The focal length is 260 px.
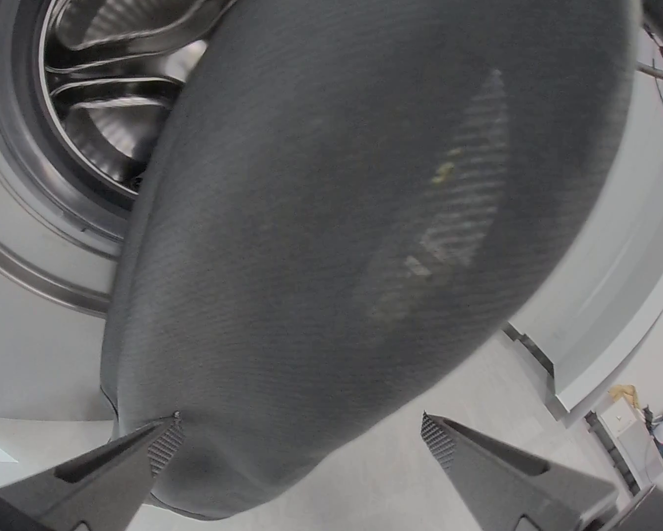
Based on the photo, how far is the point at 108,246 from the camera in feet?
0.49

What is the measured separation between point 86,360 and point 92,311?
2.90 inches

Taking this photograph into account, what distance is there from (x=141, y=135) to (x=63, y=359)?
35.9 cm

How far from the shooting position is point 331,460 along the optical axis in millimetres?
360

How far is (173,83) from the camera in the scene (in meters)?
0.30

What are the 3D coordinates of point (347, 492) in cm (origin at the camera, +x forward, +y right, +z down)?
(31.1, 3.6, 35.1)

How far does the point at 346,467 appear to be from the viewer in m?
0.35

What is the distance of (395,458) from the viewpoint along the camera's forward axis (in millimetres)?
418

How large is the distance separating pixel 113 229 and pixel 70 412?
0.25m

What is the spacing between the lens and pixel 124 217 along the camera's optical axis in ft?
0.51

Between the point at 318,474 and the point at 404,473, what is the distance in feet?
0.64

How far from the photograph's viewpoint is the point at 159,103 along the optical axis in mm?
310

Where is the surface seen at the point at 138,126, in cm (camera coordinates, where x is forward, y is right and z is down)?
(31.8, -30.1, -23.5)

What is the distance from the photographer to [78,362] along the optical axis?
0.561 ft

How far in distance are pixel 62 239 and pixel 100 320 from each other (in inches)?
3.28

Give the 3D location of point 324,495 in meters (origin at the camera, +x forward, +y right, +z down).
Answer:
(0.291, 0.001, 0.337)

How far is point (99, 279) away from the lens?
15.5cm

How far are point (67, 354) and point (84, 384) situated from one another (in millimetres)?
58
